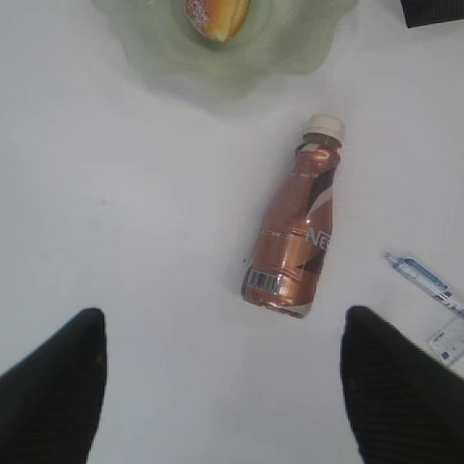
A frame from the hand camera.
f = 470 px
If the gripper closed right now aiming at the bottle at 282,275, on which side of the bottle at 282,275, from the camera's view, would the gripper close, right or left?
left

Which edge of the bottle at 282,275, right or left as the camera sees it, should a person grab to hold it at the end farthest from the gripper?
right

